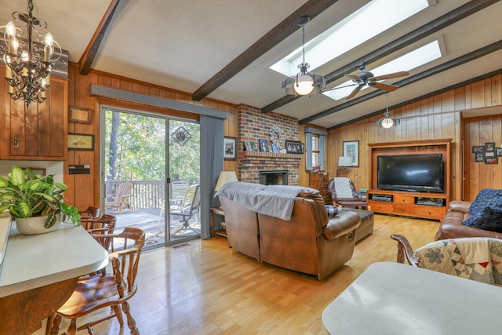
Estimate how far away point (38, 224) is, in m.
1.366
